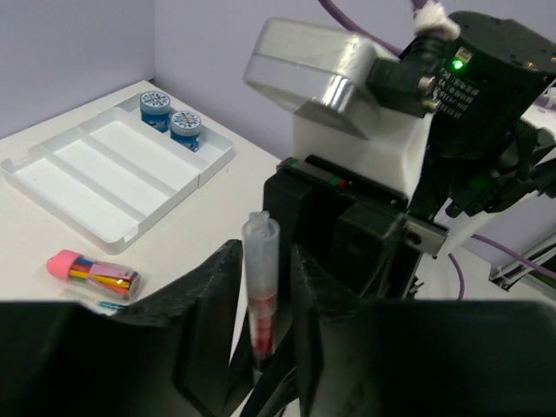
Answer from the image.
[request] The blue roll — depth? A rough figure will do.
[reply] 73cm.
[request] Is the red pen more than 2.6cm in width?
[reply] Nope.
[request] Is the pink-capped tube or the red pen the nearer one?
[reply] The red pen.
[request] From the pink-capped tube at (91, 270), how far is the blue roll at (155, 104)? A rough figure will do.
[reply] 40cm.
